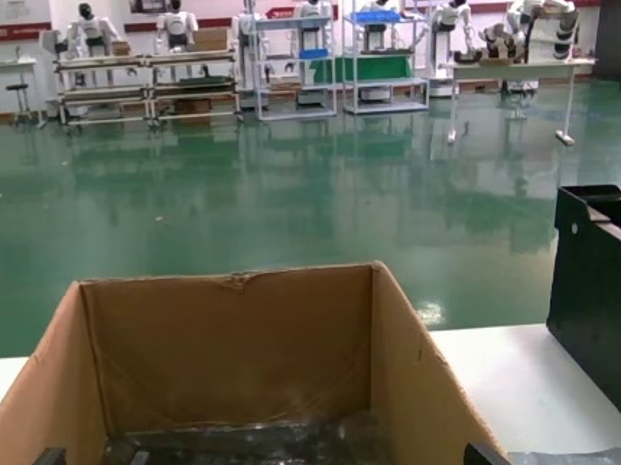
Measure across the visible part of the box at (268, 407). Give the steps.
Actual size ≈ 24.7 cm
Edges: (6, 395), (478, 417)
Size in pixels = √((478 - 6)² + (417 - 395)²) = 473 px
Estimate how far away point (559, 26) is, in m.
4.124
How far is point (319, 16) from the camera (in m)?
5.886
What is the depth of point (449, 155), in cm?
446.8
